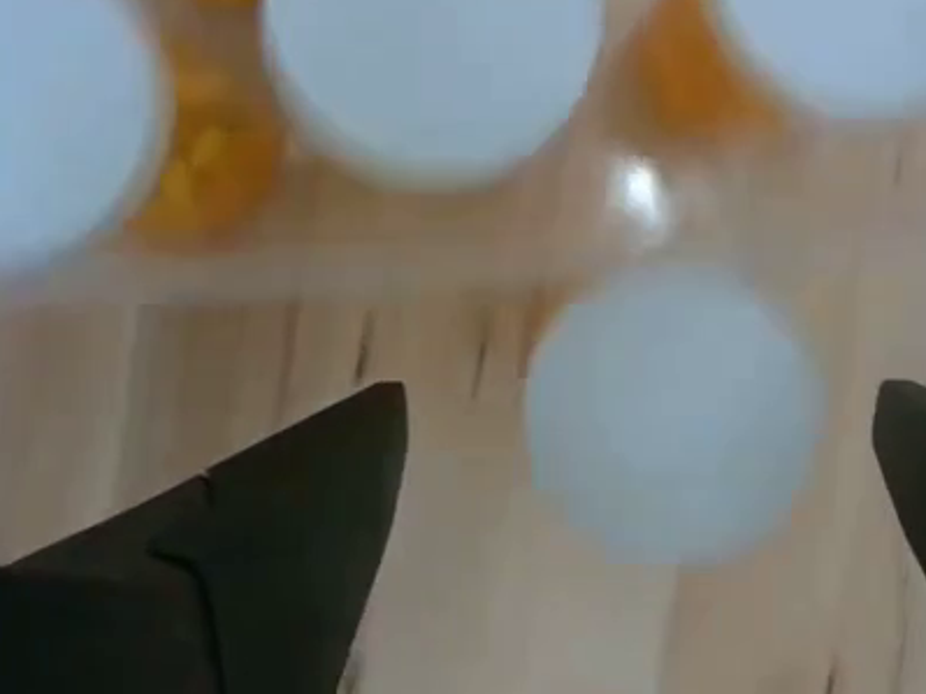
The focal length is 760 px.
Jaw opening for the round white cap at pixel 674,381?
That'd be about 44 mm.
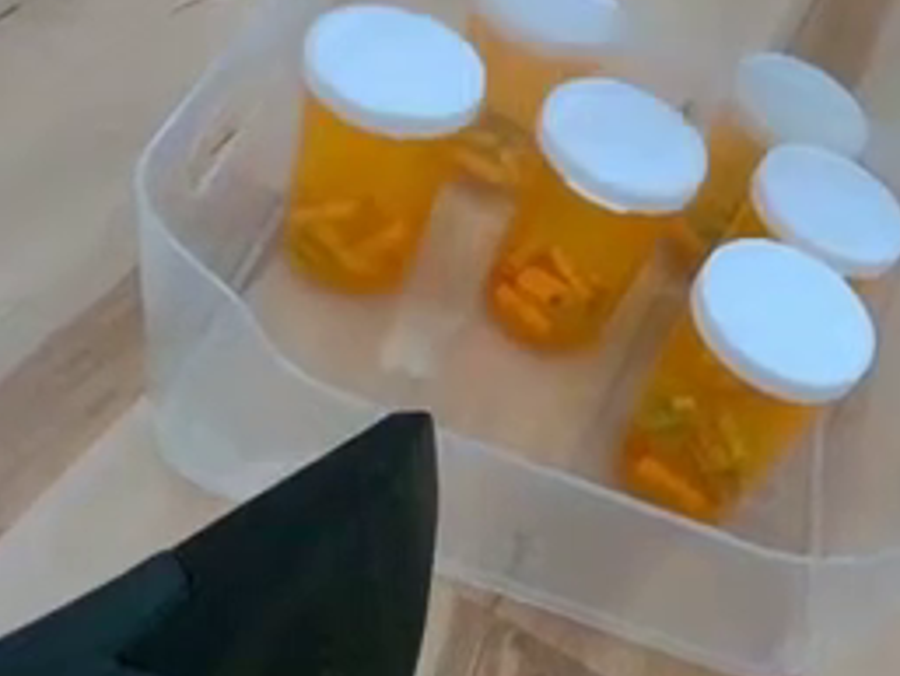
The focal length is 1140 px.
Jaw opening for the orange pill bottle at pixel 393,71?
That'd be about 37 mm.
